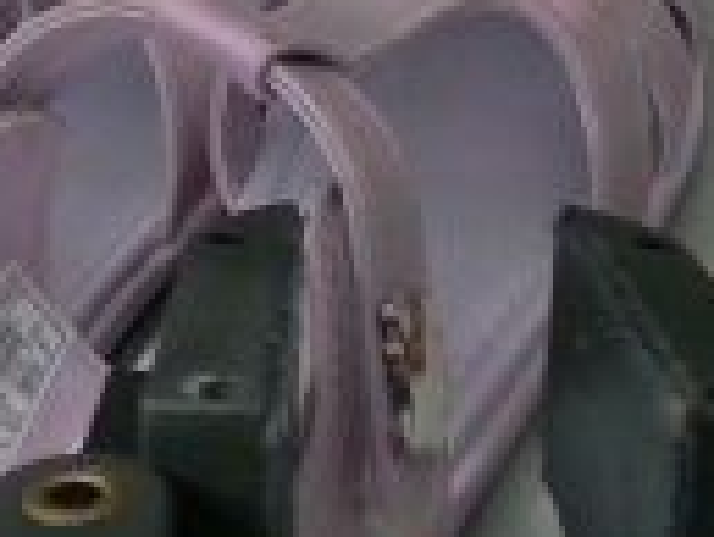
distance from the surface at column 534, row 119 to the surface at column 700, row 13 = 44 millimetres
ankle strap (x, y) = column 357, row 218
